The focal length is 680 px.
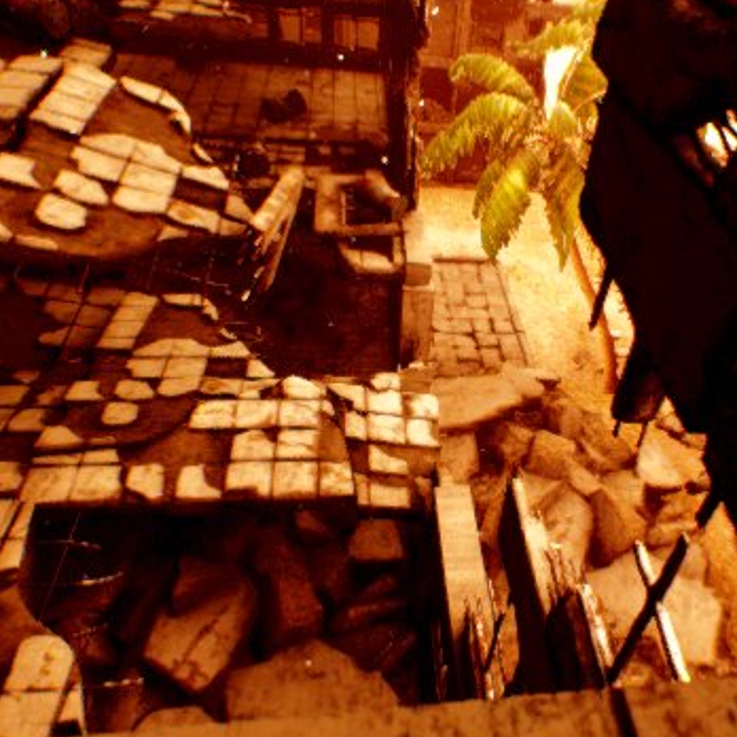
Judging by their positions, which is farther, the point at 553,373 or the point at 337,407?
the point at 553,373

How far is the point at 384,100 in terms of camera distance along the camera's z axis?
17924mm

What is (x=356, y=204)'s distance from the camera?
45.3 feet

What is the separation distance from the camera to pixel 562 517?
56.7ft

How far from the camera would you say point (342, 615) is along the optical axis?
9.71 m

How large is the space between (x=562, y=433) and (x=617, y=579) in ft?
15.8

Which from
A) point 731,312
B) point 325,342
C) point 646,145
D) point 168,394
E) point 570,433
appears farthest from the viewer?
point 570,433

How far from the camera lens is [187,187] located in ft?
28.9

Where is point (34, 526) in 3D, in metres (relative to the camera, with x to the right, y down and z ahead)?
(-3.73, 1.83, 8.43)

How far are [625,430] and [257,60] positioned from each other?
15921 millimetres

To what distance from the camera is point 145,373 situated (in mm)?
10306

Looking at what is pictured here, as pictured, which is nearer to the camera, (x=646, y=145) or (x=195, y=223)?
(x=646, y=145)

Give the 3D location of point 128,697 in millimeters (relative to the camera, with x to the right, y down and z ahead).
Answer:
(-2845, 4027, 8672)

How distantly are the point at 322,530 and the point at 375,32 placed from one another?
27066mm

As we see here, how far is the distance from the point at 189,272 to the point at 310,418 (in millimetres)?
7747

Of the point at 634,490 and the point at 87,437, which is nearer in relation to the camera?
the point at 87,437

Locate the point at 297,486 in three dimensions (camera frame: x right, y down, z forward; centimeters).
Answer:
(-81, 146, 853)

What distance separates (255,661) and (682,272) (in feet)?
28.1

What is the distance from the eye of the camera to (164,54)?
63.1 ft

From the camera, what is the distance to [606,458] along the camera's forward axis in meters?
20.8

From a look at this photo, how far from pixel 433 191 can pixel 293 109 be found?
20145 millimetres

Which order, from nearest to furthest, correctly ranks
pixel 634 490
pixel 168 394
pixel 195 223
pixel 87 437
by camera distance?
pixel 195 223
pixel 87 437
pixel 168 394
pixel 634 490

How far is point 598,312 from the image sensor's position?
3.30 m
